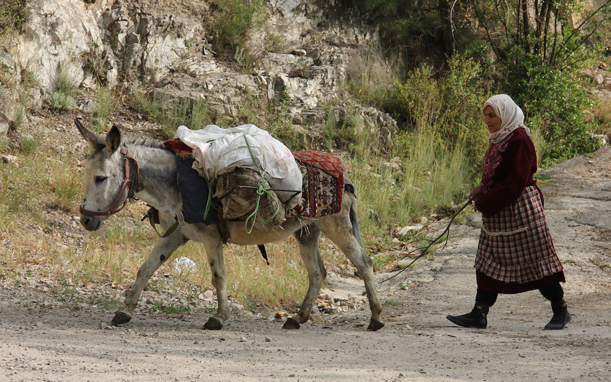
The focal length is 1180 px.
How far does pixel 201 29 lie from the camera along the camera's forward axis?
22.6 meters

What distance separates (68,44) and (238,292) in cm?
793

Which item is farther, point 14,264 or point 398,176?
point 398,176

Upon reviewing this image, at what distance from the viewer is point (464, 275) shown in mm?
15062

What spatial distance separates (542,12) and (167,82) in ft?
31.7

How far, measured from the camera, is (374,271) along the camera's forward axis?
16531 mm

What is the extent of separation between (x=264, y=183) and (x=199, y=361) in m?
2.39

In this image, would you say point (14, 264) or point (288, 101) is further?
point (288, 101)

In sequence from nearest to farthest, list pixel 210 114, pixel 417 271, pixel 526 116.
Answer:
pixel 417 271, pixel 210 114, pixel 526 116

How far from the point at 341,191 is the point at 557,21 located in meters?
19.4

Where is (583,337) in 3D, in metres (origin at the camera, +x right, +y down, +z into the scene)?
(2.15, 1.13, 9.12)

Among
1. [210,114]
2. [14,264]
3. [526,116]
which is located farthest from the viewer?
[526,116]

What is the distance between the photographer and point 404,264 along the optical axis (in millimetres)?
16484

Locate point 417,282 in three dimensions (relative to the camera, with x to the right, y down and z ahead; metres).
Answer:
(1.41, 1.15, 14.92)

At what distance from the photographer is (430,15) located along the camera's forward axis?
27.7 meters

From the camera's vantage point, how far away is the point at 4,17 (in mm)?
17797

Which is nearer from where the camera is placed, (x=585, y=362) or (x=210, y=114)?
(x=585, y=362)

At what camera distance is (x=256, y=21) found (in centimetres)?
2353

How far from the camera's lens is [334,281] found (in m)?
15.2

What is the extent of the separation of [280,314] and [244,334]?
104 inches

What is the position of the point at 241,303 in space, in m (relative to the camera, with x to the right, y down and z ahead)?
(-0.68, 1.19, 12.50)

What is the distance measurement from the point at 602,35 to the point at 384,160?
25.3 ft

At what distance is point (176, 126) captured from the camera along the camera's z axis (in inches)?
766
